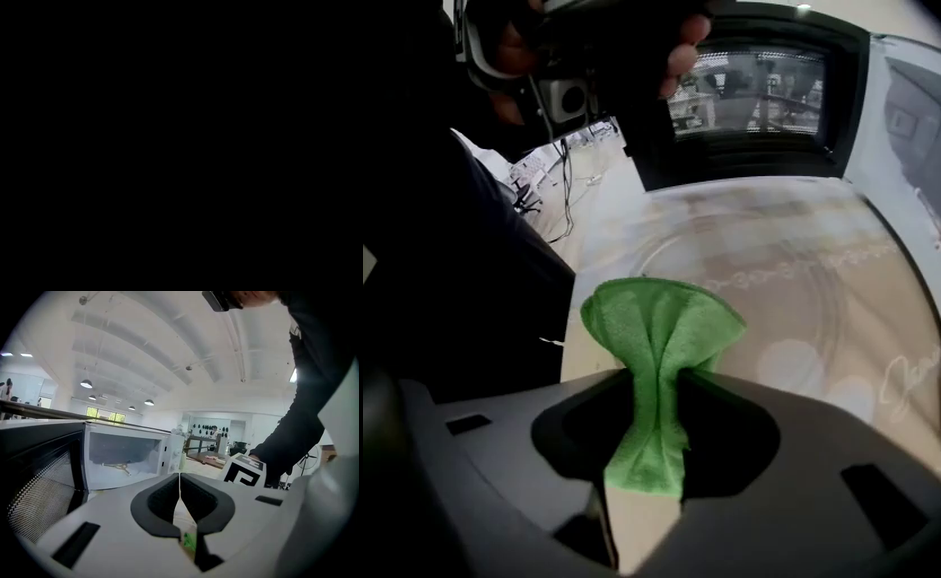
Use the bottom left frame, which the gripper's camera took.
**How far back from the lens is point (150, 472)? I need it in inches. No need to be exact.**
16 in

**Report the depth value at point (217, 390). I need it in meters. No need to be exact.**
3.25 m

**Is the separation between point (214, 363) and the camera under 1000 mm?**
no

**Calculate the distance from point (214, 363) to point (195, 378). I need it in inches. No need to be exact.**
47 in

